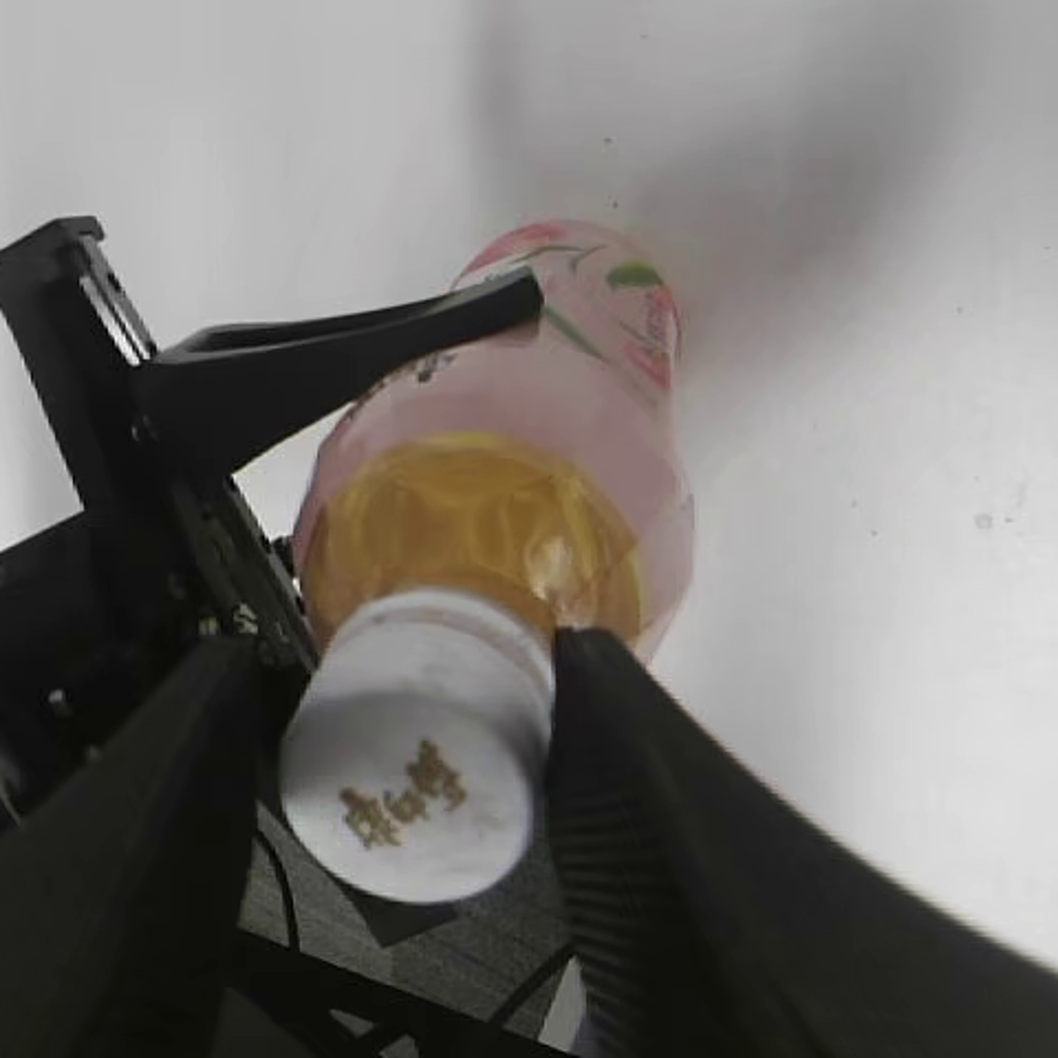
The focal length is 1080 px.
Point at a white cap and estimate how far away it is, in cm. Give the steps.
Pixel: (415, 748)
Opposite edges: (386, 895), (445, 590)
Apparent size = sqrt((445 - 386)**2 + (895 - 590)**2) = 311 px
Real size ~ 3.4 cm
Depth = focal length * real size / apparent size = 1080 * 3.4 / 311 = 11.8 cm
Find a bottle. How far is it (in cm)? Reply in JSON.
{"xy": [499, 501], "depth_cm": 14.3}
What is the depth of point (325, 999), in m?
0.515
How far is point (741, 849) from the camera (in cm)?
7.7
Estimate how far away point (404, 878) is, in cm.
11.7
